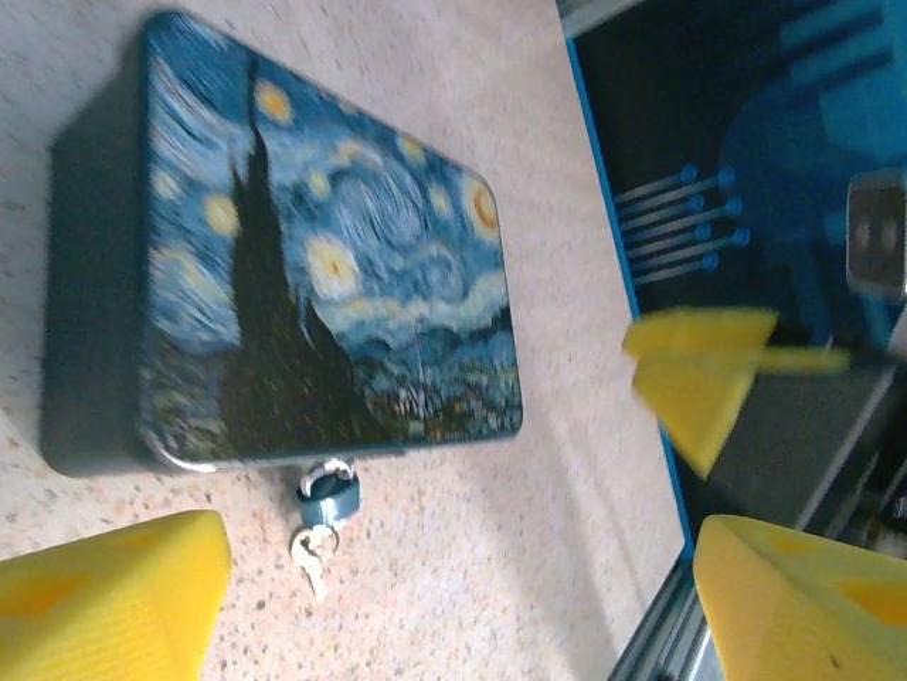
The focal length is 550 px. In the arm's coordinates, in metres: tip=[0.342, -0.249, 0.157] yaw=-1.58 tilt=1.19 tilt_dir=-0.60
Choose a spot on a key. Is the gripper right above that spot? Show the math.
Key: at (309, 554)
Going straight down, the gripper lands at: (93, 555)
Error right in the image: about 0.086 m
Error up in the image: about 0.005 m
Image right, in the arm's axes = (cos(yaw), sin(yaw)) = (cos(-1.58), sin(-1.58)) = (-0.009, -1.000)
Image up, in the arm's axes = (-sin(yaw), cos(yaw)) = (1.000, -0.009)
Move = error right * image right + error up * image up = 0.086 * (-0.009, -1.000) + 0.005 * (1.000, -0.009) = (0.004, -0.086) m
Target = tip + move = (0.342, -0.249) + (0.004, -0.086) = (0.346, -0.335) m
Length of the move = sqrt(0.004^2 + (-0.086)^2) = 0.086 m
Lined up (within 0.02 m)? 0.086 >= 0.02, so no
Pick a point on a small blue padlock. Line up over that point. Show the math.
Small blue padlock: at (332, 495)
Going straight down, the gripper lands at: (93, 555)
Error right in the image: about 0.068 m
Error up in the image: about 0.025 m
Image right, in the arm's axes = (cos(yaw), sin(yaw)) = (cos(-1.58), sin(-1.58)) = (-0.009, -1.000)
Image up, in the arm's axes = (-sin(yaw), cos(yaw)) = (1.000, -0.009)
Move = error right * image right + error up * image up = 0.068 * (-0.009, -1.000) + 0.025 * (1.000, -0.009) = (0.024, -0.068) m
Target = tip + move = (0.342, -0.249) + (0.024, -0.068) = (0.366, -0.317) m
Length of the move = sqrt(0.024^2 + (-0.068)^2) = 0.072 m
Already lined up (within 0.02 m)? 0.072 >= 0.02, so no
